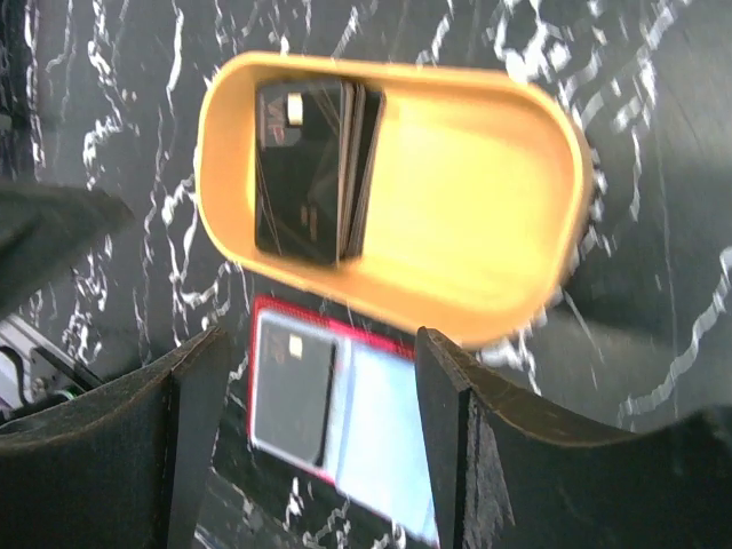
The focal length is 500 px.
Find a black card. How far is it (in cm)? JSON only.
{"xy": [302, 108], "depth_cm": 23.6}
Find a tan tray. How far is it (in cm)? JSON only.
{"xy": [484, 168], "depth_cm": 21.9}
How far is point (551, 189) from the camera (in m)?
0.205
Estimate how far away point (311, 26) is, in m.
0.261
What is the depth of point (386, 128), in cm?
24.2
